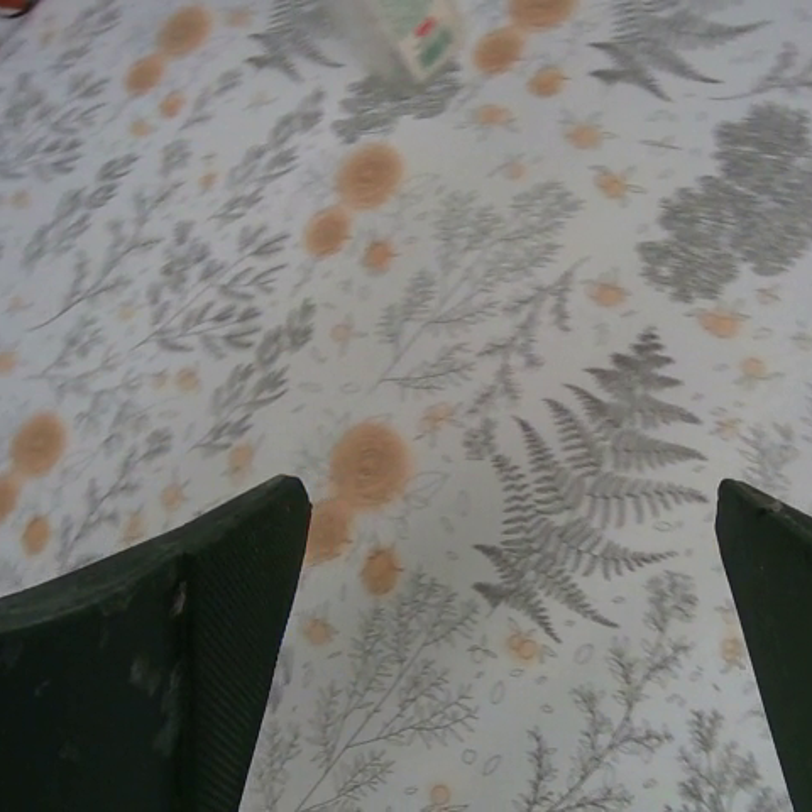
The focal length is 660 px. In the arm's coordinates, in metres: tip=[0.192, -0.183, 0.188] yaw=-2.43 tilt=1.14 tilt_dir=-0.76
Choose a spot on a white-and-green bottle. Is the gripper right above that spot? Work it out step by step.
White-and-green bottle: at (411, 34)
Going straight down, the gripper lands at: (594, 540)
Error right in the image ≈ -0.095 m
Error up in the image ≈ 0.294 m
Image right, in the arm's axes = (cos(yaw), sin(yaw)) = (cos(-2.43), sin(-2.43)) = (-0.757, -0.653)
Image up, in the arm's axes = (-sin(yaw), cos(yaw)) = (0.653, -0.757)
Move = error right × image right + error up × image up = -0.095 × (-0.757, -0.653) + 0.294 × (0.653, -0.757) = (0.264, -0.161) m
Target = tip + move = (0.192, -0.183) + (0.264, -0.161) = (0.456, -0.344) m
Distance to move = √(0.264² + (-0.161)²) = 0.309 m
Lined up (within 0.02 m)? 0.309 ≥ 0.02, so no
